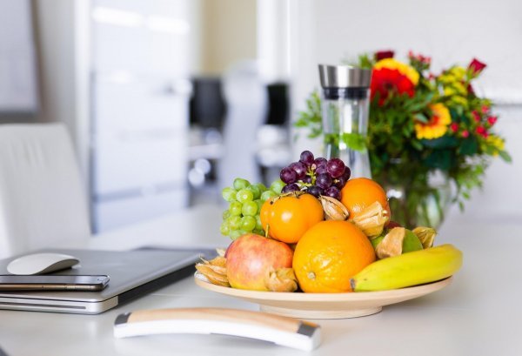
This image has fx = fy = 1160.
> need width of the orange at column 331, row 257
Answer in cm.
Just about 8.3cm.
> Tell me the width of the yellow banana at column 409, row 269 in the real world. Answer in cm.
roughly 3.4cm
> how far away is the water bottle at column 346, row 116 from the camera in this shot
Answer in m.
Somewhere near 1.585m.
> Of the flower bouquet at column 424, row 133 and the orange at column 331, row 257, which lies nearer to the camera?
Closer: the orange
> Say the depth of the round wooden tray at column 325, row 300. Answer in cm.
Estimated at 120.5cm.
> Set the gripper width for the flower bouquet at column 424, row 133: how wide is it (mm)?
Looks like 263mm.
